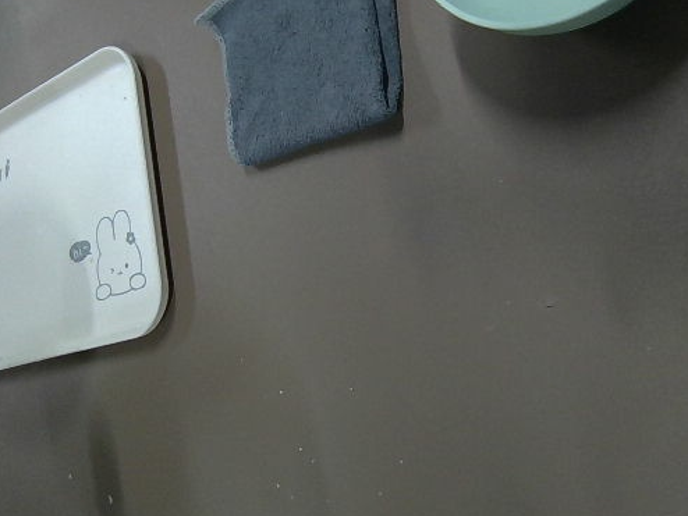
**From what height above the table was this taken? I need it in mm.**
310

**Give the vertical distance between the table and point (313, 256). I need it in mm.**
0

